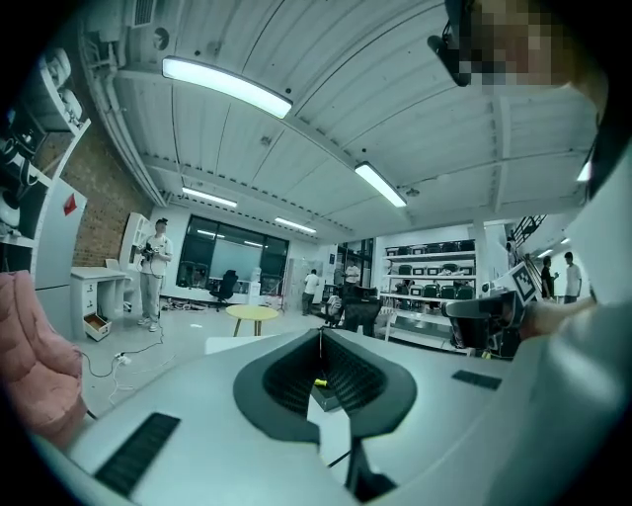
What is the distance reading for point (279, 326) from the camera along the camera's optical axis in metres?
3.27

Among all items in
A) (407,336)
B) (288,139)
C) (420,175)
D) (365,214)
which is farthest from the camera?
(365,214)

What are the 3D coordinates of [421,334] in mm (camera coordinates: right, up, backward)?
(2348, -1831, -2783)

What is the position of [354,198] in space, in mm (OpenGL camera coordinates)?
(747, 1190, -2985)

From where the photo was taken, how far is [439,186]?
2.03 m

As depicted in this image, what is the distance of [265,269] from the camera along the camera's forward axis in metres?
5.12

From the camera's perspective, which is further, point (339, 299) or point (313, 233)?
point (313, 233)

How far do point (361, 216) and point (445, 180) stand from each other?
228.4 centimetres

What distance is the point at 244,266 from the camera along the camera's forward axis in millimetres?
4806

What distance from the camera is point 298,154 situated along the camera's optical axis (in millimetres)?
1985

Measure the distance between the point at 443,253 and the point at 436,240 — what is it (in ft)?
11.04

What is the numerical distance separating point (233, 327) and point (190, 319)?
3.122 ft

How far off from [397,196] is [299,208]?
2.36 metres

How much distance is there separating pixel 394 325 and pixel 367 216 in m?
2.94

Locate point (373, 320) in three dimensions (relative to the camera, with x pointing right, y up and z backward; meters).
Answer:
(0.764, -0.915, -1.898)

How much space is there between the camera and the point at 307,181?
2.63 metres

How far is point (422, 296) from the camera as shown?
2.62 metres

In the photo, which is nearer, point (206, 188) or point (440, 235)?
point (206, 188)

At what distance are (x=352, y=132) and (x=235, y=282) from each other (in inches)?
174.23

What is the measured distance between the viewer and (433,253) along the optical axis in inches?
104.45

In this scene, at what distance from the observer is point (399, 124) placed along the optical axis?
124.1 cm

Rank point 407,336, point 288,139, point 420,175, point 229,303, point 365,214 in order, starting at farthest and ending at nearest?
point 229,303, point 365,214, point 407,336, point 420,175, point 288,139
